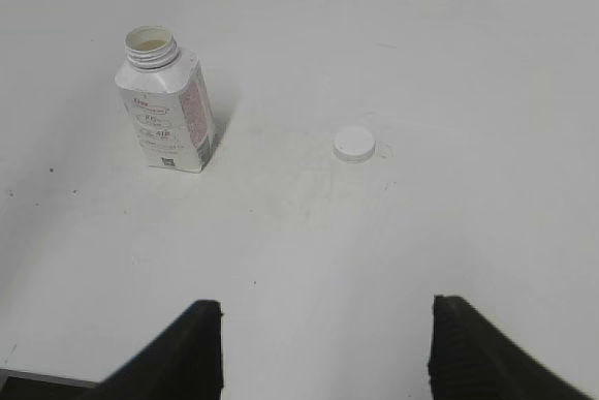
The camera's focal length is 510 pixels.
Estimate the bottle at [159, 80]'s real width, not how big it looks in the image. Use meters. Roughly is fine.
My estimate is 0.07 m.
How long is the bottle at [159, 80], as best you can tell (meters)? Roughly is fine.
I'd put the bottle at [159, 80] at 0.13 m.
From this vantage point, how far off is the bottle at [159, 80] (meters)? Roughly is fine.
0.39 m.
